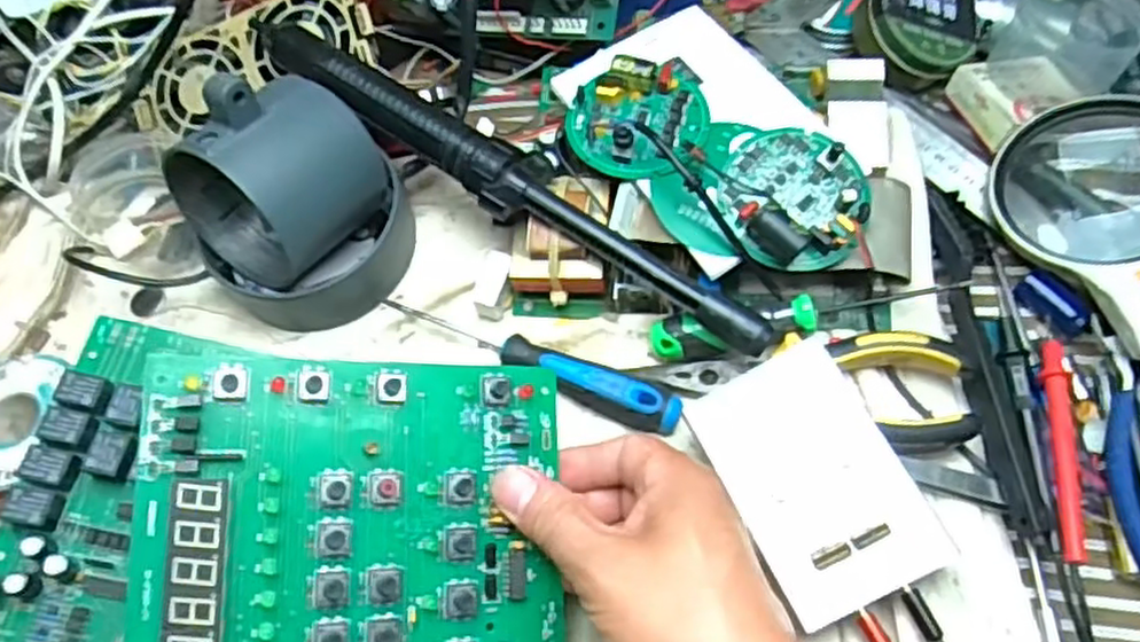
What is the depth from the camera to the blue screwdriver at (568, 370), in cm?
40.8
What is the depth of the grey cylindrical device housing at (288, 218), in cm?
40.7
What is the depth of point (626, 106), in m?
0.405
